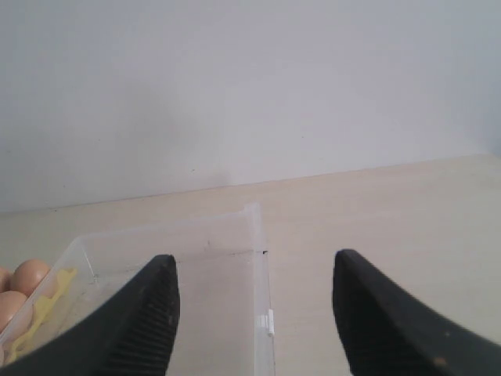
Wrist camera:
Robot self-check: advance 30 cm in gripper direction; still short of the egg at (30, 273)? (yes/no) No.
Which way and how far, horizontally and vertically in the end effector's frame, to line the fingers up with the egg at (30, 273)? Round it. Left: 0.23 m, down: 0.17 m.
